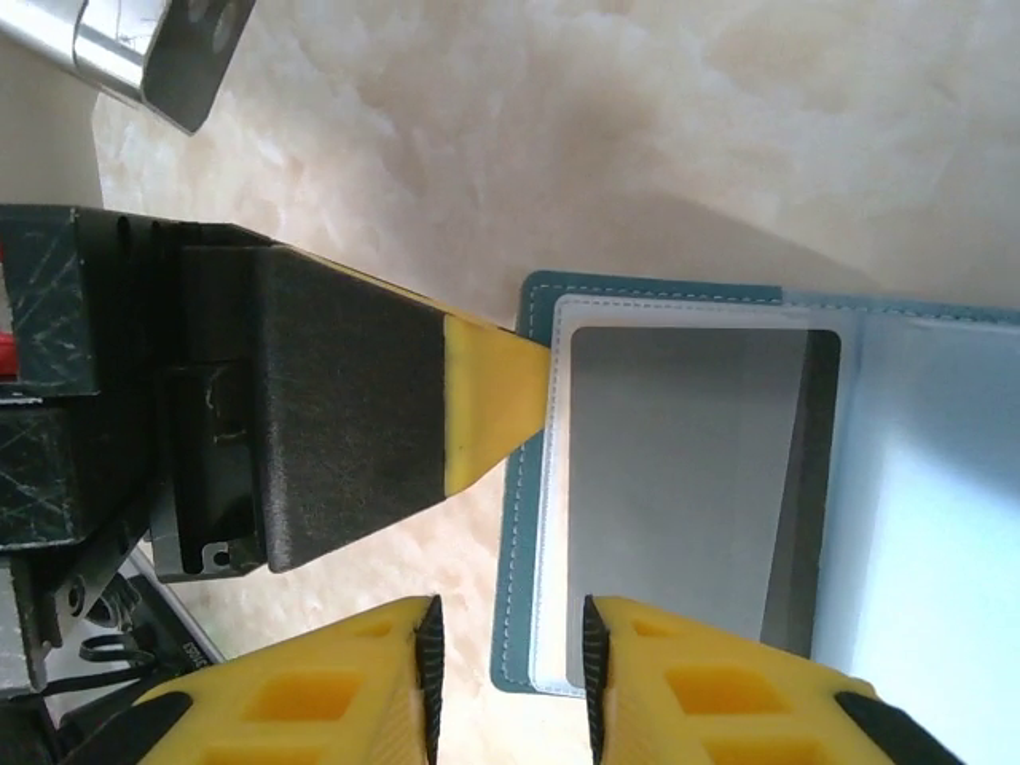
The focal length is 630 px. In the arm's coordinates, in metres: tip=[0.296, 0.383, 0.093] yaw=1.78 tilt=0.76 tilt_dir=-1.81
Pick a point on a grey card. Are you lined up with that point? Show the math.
Grey card: at (692, 421)
Where the gripper would land, going straight down: (686, 519)
Offset right in the image ~ -0.001 m
Offset up in the image ~ 0.022 m
Image right, in the arm's axes = (cos(yaw), sin(yaw)) = (cos(1.78), sin(1.78)) = (-0.208, 0.978)
Image up, in the arm's axes = (-sin(yaw), cos(yaw)) = (-0.978, -0.208)
Move = offset right * image right + offset up * image up = -0.001 * (-0.208, 0.978) + 0.022 * (-0.978, -0.208) = (-0.021, -0.006) m
New position = tip + move = (0.296, 0.383) + (-0.021, -0.006) = (0.275, 0.377) m
Length of the move = sqrt((-0.021)**2 + (-0.006)**2) = 0.022 m
Lined up (within 0.02 m)? 0.022 >= 0.02, so no
